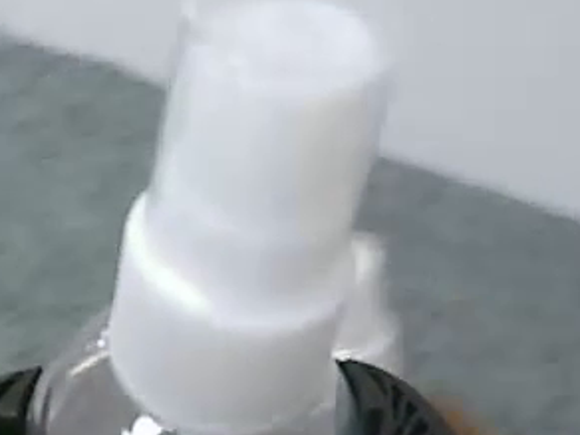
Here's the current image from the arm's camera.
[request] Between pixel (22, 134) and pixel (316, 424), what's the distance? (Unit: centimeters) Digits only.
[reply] 48
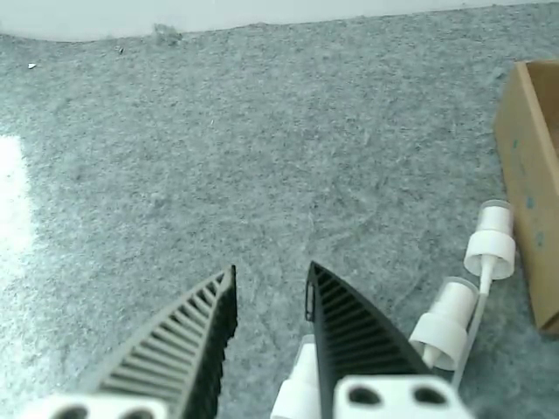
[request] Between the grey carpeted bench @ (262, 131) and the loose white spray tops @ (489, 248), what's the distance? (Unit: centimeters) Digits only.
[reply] 22
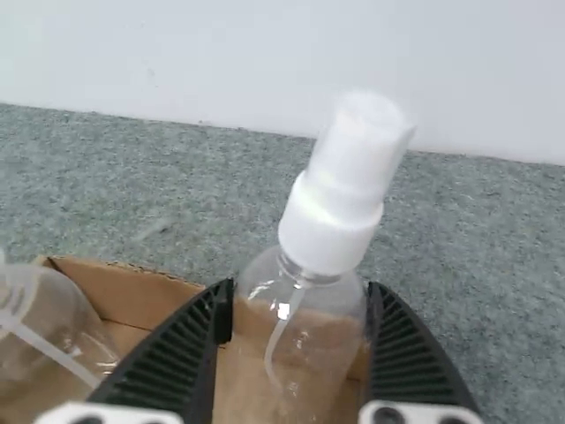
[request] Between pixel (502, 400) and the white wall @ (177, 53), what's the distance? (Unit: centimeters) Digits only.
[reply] 27
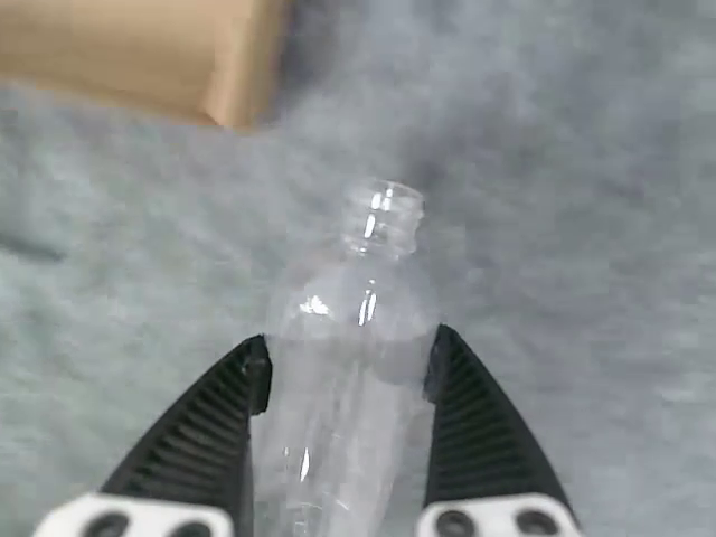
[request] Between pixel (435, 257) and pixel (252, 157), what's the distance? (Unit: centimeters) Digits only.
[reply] 8
